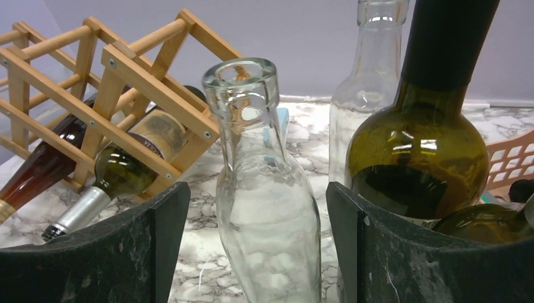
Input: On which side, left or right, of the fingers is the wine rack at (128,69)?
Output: left
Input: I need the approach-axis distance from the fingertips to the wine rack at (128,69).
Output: 12.9 centimeters
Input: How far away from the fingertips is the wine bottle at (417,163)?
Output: 8.1 centimeters
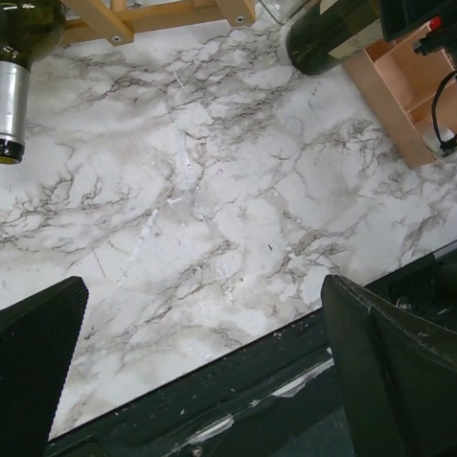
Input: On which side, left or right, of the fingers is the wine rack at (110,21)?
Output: left
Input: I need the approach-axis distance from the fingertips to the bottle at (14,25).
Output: 21.5 centimeters
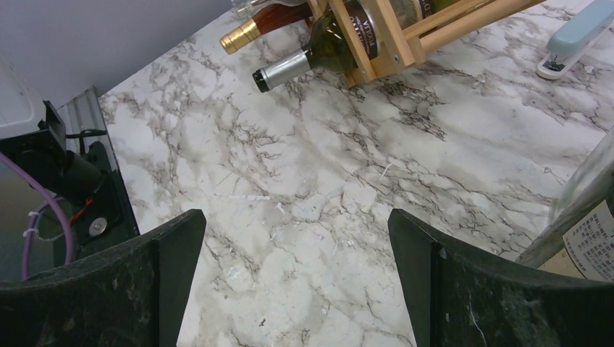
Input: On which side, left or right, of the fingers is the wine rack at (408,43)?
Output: right
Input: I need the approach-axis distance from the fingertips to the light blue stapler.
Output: 25.0 centimeters
